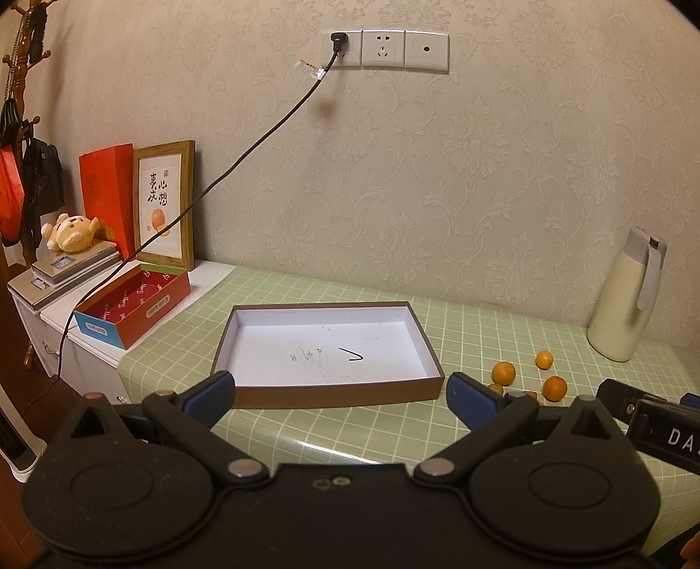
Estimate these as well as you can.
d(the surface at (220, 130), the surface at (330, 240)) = 396mm
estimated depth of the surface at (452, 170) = 591mm
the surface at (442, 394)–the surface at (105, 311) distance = 720mm
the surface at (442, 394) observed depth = 462mm
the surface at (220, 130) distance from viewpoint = 690mm
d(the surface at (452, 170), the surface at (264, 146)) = 421mm
